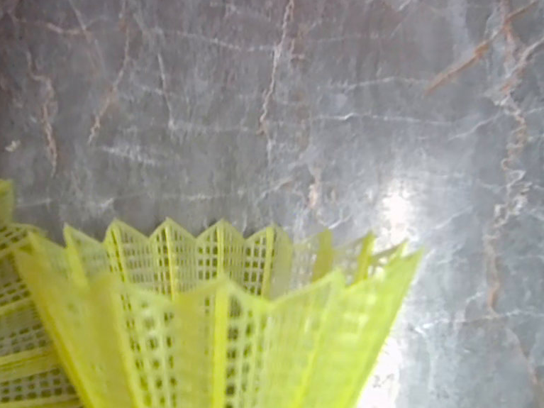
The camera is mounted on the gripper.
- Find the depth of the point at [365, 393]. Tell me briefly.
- Somewhere near 11.7cm.
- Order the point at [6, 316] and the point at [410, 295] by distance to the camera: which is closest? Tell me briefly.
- Looks like the point at [6, 316].
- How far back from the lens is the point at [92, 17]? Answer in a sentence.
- Its depth is about 12.1cm.
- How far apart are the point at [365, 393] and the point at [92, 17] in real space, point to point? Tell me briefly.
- Somewhere around 11.0cm.
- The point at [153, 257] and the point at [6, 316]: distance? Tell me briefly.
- Approximately 3.6cm.
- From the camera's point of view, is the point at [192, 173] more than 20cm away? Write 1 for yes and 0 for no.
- 0
